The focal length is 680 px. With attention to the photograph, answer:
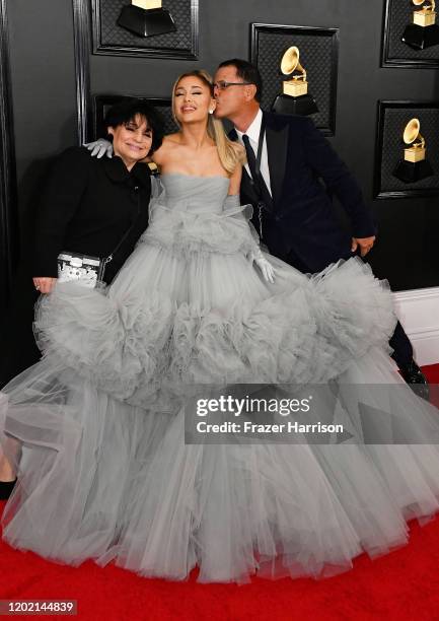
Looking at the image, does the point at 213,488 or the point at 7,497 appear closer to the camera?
the point at 213,488

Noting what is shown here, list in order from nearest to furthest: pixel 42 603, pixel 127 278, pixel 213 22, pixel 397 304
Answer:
pixel 42 603, pixel 127 278, pixel 213 22, pixel 397 304

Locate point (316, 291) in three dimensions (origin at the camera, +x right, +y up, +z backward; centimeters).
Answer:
(39, 8, -273)

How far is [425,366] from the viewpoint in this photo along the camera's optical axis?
448 centimetres

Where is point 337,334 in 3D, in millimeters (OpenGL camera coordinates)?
(450, -91, -2611)

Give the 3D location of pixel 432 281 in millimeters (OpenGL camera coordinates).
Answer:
(1427, 194, -4574)

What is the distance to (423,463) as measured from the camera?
2.79 metres

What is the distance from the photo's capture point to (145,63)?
3398 mm

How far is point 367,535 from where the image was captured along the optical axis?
8.03ft

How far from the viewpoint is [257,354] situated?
245cm

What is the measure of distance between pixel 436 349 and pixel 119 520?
2.81 meters

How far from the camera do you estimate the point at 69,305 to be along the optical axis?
256 cm

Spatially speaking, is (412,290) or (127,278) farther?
(412,290)

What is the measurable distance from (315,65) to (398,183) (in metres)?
0.92

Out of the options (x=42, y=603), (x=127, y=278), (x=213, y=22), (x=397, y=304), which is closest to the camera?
(x=42, y=603)

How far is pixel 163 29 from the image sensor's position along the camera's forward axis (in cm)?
334

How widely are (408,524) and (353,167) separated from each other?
2169 millimetres

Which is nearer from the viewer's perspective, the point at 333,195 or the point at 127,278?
the point at 127,278

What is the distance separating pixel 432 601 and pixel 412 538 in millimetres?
365

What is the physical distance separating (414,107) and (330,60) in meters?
0.66

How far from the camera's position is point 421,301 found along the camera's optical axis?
449 centimetres

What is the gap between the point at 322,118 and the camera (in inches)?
154

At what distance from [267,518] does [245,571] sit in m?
0.19
